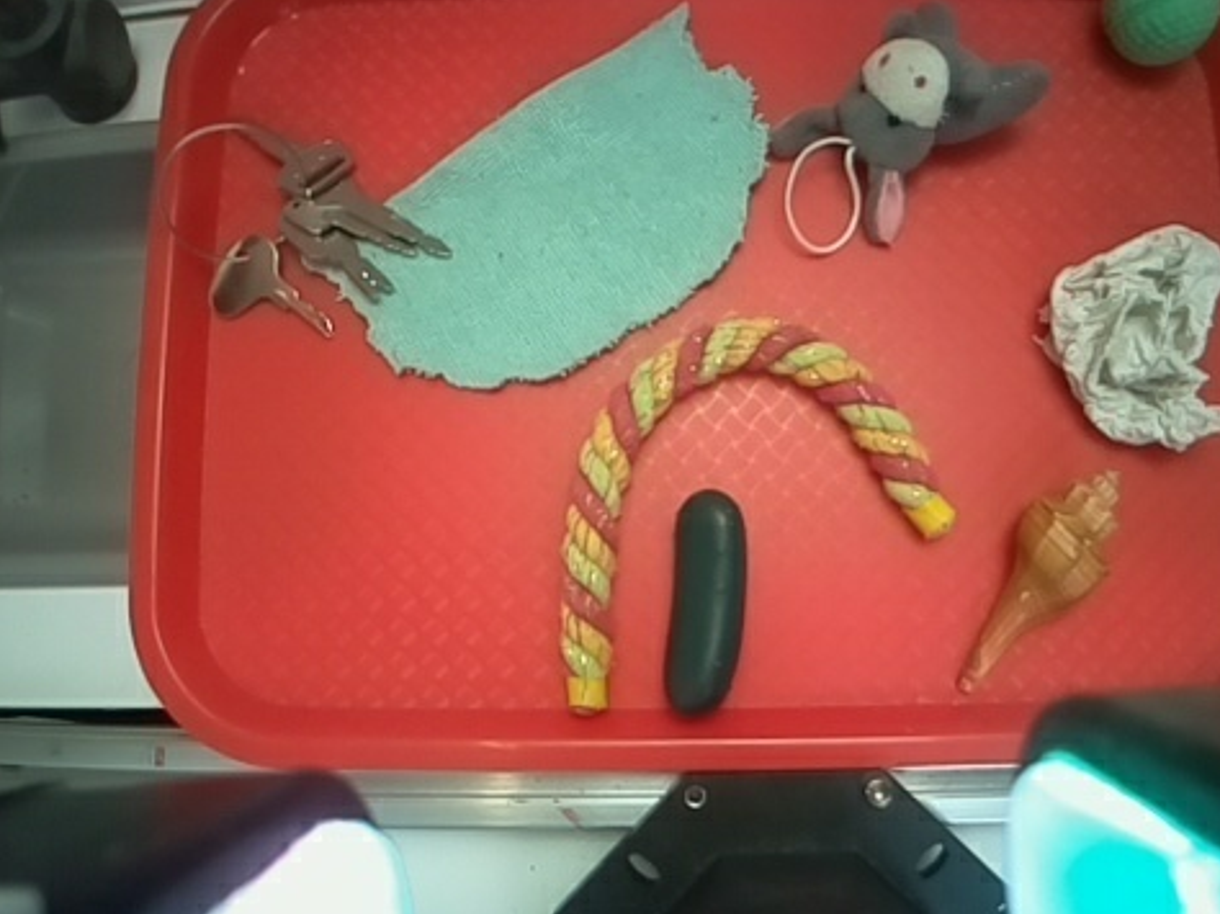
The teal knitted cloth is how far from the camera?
31.1 centimetres
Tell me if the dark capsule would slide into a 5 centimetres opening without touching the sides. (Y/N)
Y
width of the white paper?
5.6 centimetres
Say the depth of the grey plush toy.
28.4 centimetres
